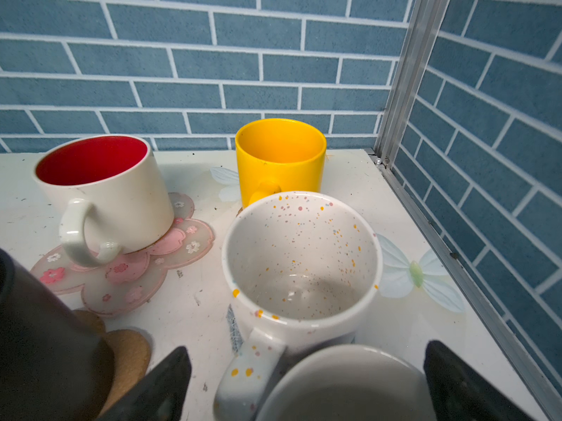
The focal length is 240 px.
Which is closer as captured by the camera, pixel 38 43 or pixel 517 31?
pixel 517 31

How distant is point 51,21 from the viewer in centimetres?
33.3

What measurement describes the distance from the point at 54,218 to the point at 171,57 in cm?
24.8

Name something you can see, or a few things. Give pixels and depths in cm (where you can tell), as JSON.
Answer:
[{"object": "red-lined cup", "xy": [108, 197], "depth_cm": 20.7}, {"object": "pink flower coaster", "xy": [132, 281], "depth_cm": 23.1}, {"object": "pale cup", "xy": [345, 383]}]

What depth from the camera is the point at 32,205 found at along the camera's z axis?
31.4 cm

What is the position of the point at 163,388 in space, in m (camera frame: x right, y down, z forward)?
(-0.038, 0.054, 0.079)

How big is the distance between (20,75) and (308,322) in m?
0.505

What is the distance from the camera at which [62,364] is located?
129 mm

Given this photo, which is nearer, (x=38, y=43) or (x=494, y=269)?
(x=494, y=269)

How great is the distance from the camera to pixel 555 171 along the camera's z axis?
0.198 metres

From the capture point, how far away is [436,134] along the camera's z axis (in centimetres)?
35.0

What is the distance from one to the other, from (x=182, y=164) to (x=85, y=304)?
21.8 centimetres

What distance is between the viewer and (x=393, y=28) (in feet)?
1.186

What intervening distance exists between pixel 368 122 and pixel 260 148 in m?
0.298

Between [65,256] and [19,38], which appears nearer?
[65,256]

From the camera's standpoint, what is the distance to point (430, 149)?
1.190 feet

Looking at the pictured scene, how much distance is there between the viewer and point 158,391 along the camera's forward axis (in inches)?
3.01

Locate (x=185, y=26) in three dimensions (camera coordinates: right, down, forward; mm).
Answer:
(-128, -233, 343)
